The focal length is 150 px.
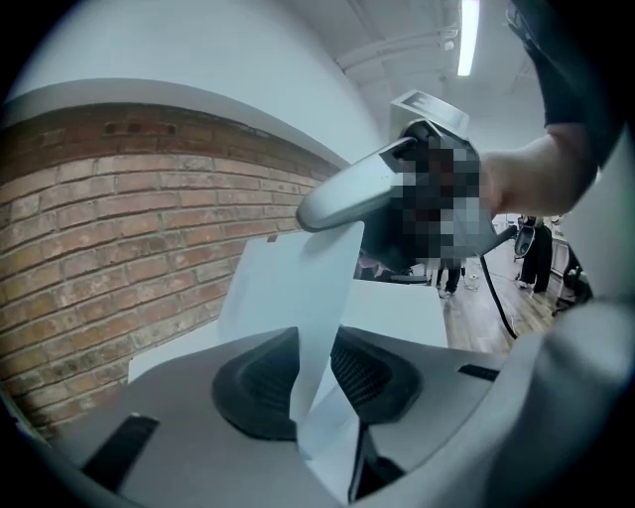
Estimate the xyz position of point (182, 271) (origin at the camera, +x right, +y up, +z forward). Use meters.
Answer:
(-0.372, -0.047, 0.343)

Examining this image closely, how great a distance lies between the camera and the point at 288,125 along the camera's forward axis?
475 millimetres

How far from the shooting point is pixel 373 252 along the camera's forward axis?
12.8 cm

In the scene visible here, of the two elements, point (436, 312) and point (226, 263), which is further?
point (226, 263)

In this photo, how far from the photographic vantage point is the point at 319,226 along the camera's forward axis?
96 millimetres

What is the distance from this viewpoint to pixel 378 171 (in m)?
0.08

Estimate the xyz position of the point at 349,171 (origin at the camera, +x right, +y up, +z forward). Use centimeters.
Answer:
(2.2, 5.1, 8.2)

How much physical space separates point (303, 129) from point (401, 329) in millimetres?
798

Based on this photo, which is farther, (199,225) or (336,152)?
(336,152)

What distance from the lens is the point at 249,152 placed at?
0.50 m

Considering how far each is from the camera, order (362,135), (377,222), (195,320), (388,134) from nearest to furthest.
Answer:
(377,222)
(195,320)
(362,135)
(388,134)

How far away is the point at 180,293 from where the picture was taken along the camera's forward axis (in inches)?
13.23

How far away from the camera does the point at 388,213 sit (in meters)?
0.10

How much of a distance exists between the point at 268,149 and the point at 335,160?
0.49 meters

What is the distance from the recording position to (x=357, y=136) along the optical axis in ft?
3.72

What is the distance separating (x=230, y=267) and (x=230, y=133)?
495 millimetres

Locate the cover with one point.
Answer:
(298,289)

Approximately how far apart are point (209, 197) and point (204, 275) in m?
0.24
